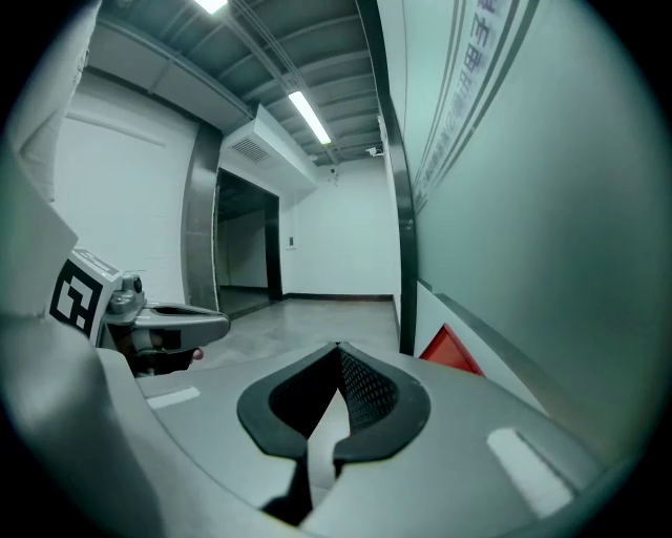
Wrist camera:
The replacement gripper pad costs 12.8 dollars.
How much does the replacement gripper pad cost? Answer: 12.8 dollars
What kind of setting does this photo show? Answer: It shows an indoor hallway or room with white walls and a grey floor.
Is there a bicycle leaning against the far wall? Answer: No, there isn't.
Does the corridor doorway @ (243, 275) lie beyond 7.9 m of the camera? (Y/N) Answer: N.
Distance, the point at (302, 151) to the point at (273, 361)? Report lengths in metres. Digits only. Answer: 3.74
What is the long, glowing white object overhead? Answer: A ceiling light
